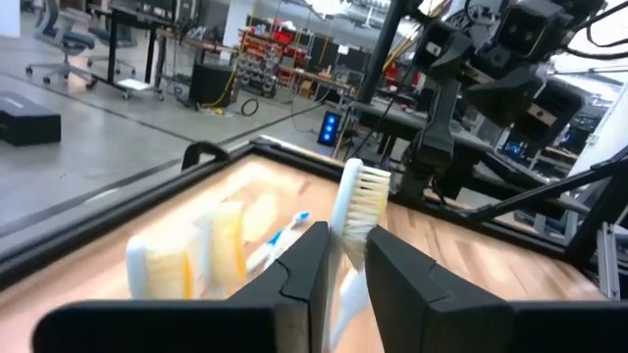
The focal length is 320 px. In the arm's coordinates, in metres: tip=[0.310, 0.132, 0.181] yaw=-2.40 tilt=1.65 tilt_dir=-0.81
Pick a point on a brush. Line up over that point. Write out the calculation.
Brush: at (365, 181)
Where the gripper would land: (346, 234)
Gap right in the picture ≈ 0.003 m
Gap up in the picture ≈ 0.009 m
Picture right, in the arm's axes = (cos(yaw), sin(yaw)) = (cos(-2.40), sin(-2.40)) = (-0.737, -0.675)
Picture up, in the arm's axes = (-sin(yaw), cos(yaw)) = (0.675, -0.737)
Move = gap right × picture right + gap up × picture up = 0.003 × (-0.737, -0.675) + 0.009 × (0.675, -0.737) = (0.004, -0.009) m
Target = tip + move = (0.310, 0.132) + (0.004, -0.009) = (0.314, 0.123) m
Length of the move = √(0.004² + (-0.009)²) = 0.010 m
Lined up before the move (within 0.02 m)? 0.010 < 0.02, so yes
